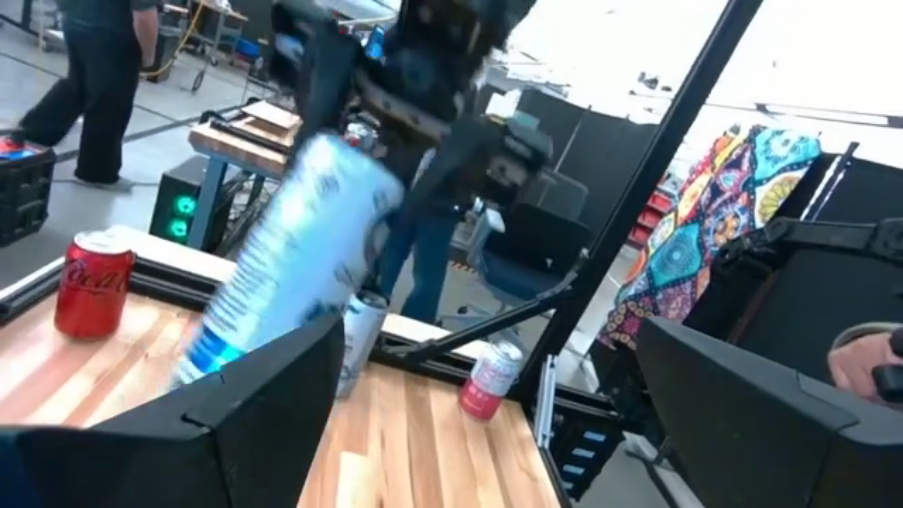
Please report the distance between the lens and the red can at column 99, row 263. (Unit: mm)
Answer: about 518 millimeters
Guess the length of the red can at column 99, row 263. (Unit: mm)
Answer: about 131 millimeters
